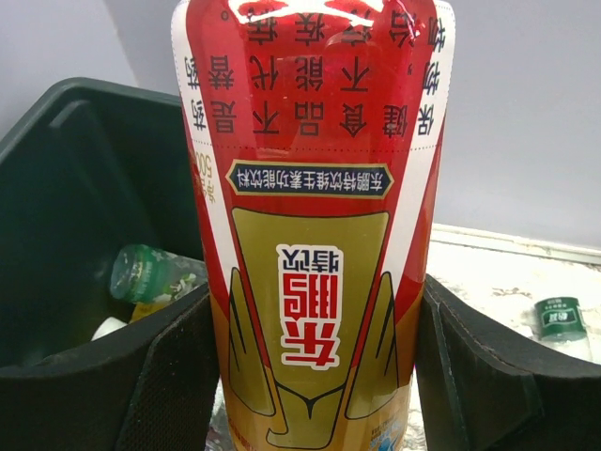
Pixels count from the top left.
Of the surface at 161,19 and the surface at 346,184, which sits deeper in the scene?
the surface at 161,19

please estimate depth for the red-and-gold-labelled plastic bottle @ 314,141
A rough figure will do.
approximately 9 cm

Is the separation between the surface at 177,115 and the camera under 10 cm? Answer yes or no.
no

